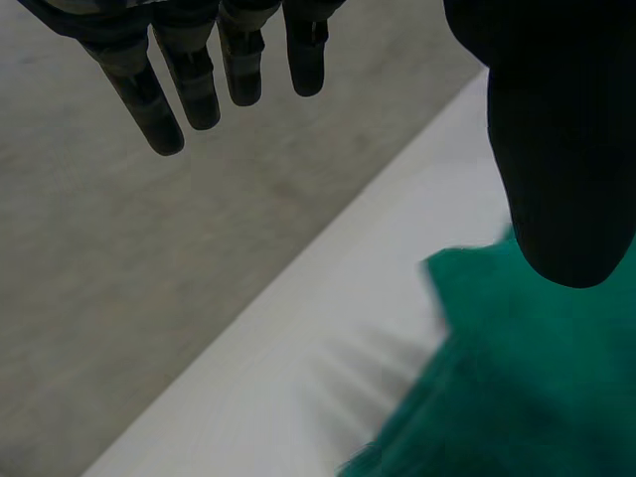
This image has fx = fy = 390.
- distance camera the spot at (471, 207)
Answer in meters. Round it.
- 0.40 meters
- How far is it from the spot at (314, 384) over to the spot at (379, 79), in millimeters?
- 632 millimeters
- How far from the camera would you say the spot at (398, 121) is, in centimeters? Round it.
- 79 centimeters
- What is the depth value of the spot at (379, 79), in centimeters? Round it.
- 77 centimeters
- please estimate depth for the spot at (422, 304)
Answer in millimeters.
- 324 millimeters
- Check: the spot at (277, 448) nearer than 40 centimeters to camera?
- Yes
